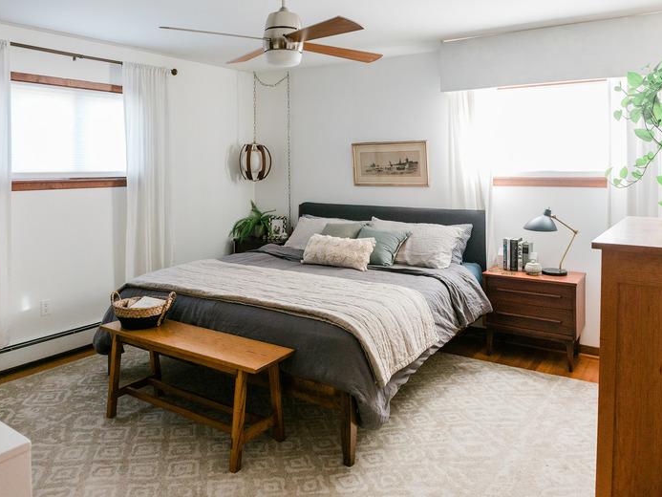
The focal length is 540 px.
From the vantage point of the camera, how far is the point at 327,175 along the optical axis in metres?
5.54

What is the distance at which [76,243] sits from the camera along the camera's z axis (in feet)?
14.4

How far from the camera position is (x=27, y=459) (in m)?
1.34

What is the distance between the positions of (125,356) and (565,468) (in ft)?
10.5

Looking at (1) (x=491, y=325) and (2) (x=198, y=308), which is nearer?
(2) (x=198, y=308)

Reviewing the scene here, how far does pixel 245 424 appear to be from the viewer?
2.90 m

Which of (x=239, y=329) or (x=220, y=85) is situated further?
(x=220, y=85)

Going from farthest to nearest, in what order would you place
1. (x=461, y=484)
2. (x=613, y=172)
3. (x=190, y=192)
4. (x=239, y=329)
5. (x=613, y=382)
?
(x=190, y=192)
(x=613, y=172)
(x=239, y=329)
(x=461, y=484)
(x=613, y=382)

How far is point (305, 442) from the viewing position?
2909mm

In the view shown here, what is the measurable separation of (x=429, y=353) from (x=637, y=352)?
1.95 metres

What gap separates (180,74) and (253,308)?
116 inches

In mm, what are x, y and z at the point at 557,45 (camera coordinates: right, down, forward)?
(1656, -1485, 3924)

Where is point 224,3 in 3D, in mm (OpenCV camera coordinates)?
(-676, -1562, 3437)

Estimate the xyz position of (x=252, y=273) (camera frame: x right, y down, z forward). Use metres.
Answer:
(-0.57, 0.18, 3.90)

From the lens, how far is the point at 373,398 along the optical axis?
268 cm

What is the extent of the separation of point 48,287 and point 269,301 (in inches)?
85.2

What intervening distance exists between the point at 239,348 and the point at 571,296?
2421 mm

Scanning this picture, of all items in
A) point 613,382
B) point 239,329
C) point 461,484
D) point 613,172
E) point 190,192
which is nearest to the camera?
point 613,382

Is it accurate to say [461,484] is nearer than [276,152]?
Yes

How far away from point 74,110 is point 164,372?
2.22 meters

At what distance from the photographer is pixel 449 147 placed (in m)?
4.68

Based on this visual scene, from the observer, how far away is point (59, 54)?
418 cm

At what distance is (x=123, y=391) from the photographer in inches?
128
